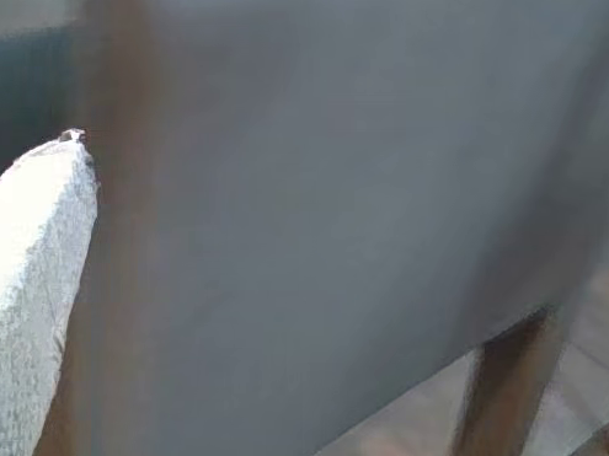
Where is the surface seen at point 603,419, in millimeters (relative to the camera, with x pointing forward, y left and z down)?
(1174, -443, 283)

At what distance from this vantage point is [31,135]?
1.670ft

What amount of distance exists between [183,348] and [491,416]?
15.22 inches

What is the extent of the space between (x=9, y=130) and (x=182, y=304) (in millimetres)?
315

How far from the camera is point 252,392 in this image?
29.7cm

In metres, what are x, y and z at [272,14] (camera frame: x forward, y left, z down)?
(0.190, 0.007, -0.051)

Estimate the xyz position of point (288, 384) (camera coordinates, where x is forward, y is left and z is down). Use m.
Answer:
(0.312, 0.006, 0.060)

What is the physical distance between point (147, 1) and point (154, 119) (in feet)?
0.096

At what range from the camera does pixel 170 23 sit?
18.0 cm

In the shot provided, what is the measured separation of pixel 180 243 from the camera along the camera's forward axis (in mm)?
223

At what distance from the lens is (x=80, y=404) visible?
0.264 m

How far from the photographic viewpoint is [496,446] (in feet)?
1.950

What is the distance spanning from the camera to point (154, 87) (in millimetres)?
188

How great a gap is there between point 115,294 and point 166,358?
0.111 ft

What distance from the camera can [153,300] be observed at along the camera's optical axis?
9.13 inches

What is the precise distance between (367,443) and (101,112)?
37.09 inches

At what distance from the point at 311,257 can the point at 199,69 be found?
9.4 cm

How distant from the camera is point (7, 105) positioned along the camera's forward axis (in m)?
0.524
